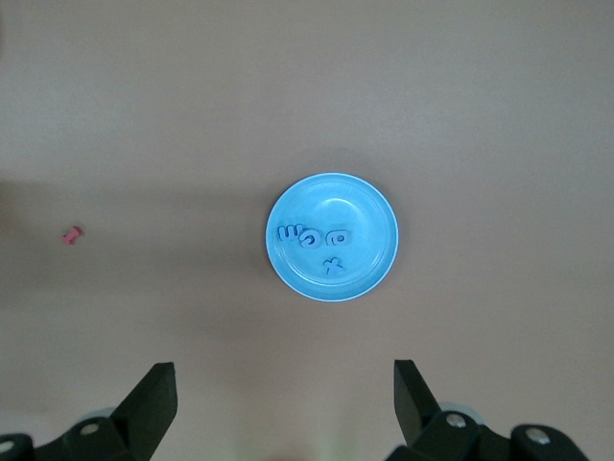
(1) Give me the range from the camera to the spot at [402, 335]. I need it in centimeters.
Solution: The camera is 60.8 cm from the spot at [402, 335].
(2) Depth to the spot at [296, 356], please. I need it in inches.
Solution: Roughly 24.6 in from the viewpoint.
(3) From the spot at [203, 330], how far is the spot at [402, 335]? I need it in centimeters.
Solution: My estimate is 33.1 cm.
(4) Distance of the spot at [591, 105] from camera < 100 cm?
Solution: Yep.
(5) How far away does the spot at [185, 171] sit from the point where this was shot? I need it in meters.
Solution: Its depth is about 0.571 m.
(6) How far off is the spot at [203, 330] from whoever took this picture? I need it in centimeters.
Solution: I'd say 62.4 cm.
